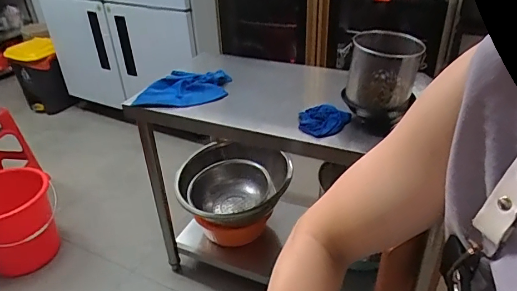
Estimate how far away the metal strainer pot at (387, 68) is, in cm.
108.1
